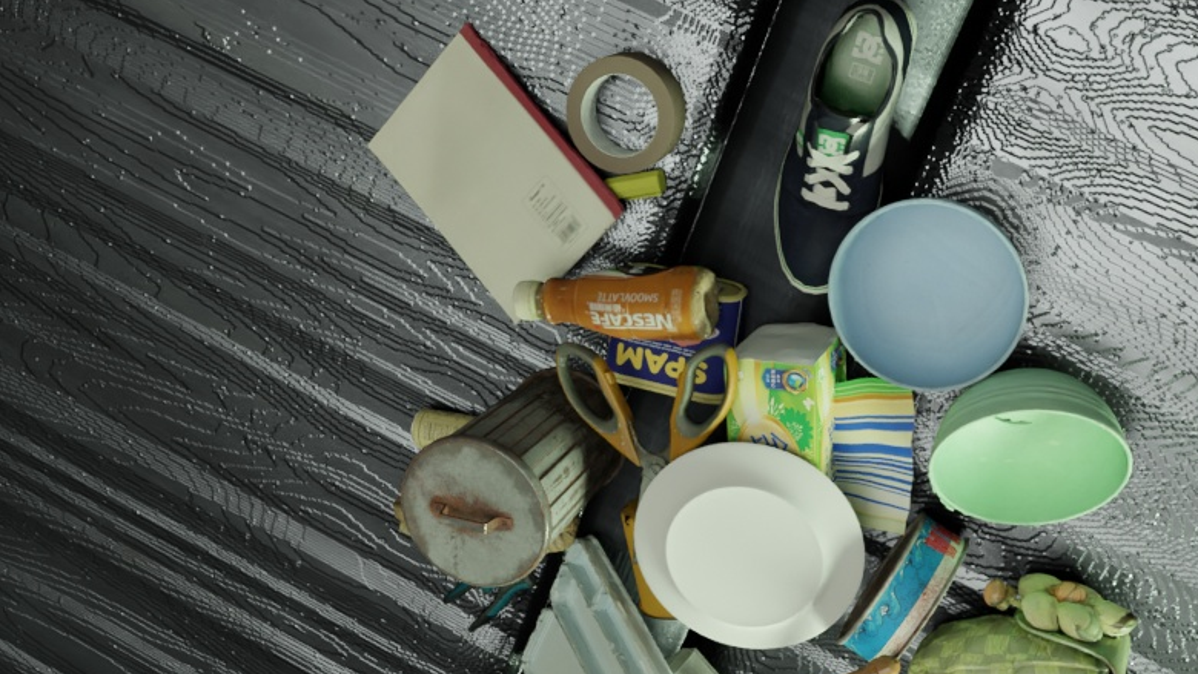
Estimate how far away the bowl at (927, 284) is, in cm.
108.6
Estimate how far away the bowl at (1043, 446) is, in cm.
109.1
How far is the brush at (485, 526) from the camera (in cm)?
131.9
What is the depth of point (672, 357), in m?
1.157
